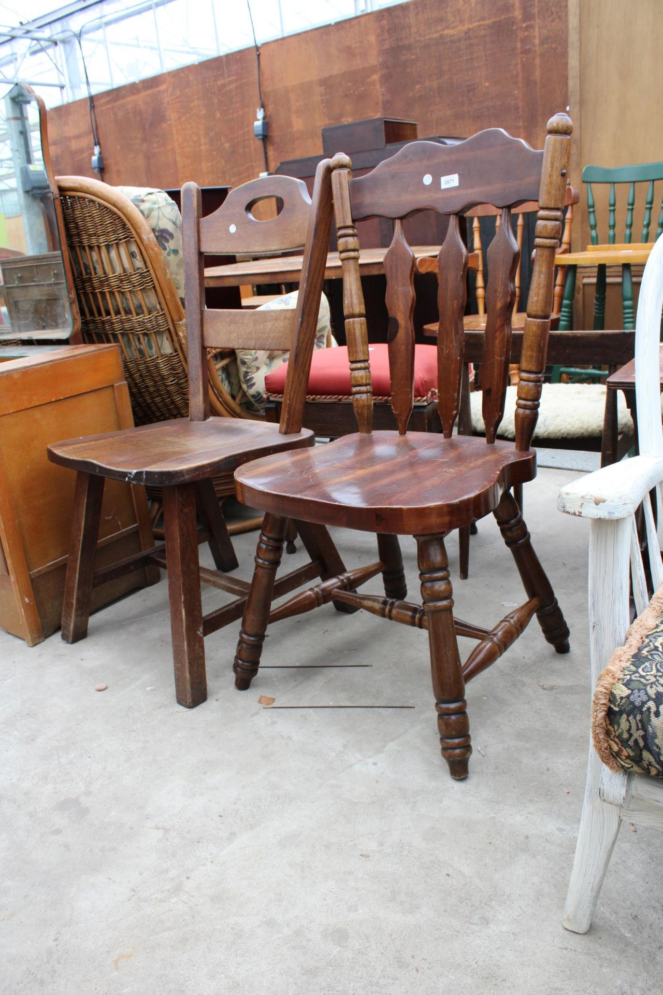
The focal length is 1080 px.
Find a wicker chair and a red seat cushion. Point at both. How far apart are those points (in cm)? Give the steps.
Wicker chair: at (134, 304), depth ~ 265.2 cm
Red seat cushion: at (340, 374), depth ~ 265.8 cm
Gap across the image ~ 53.1 cm
Depth gap = 265.8 - 265.2 = 0.6 cm
Distance = sqrt(gap across the image**2 + depth gap**2) = sqrt(53.1**2 + 0.6**2) = 53.1 cm
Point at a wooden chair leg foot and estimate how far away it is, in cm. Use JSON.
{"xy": [444, 655], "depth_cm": 184.9}
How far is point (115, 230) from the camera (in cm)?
254.8
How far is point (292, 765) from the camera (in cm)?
195.2
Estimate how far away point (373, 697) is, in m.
2.122
